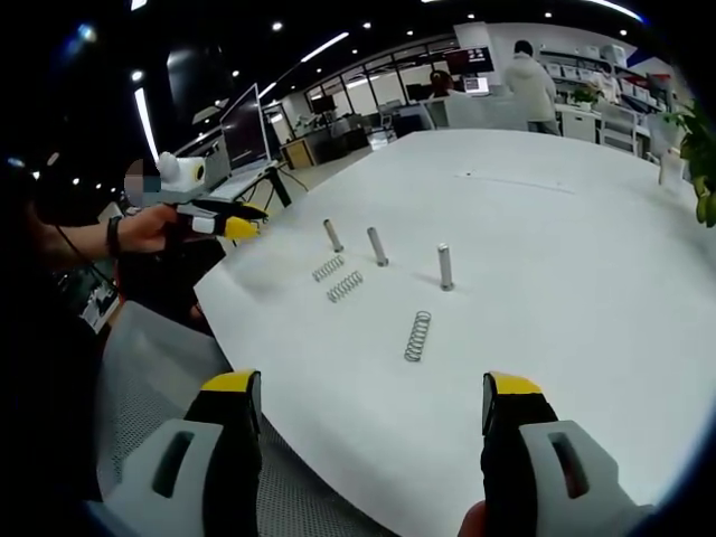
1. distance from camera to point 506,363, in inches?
7.0
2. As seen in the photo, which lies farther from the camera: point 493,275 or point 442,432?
point 493,275
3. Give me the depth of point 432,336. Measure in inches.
8.9
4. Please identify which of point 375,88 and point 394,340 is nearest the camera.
point 394,340
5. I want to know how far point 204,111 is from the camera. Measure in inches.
137.8
